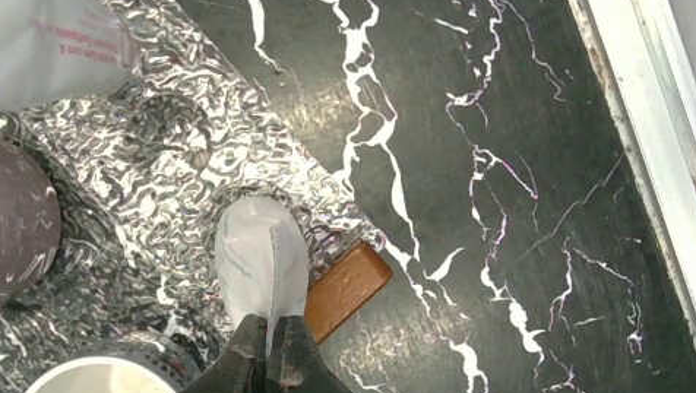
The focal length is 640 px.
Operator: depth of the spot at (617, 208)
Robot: 13.1 inches
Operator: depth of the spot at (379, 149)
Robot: 12.6 inches
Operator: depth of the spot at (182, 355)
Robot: 11.8 inches
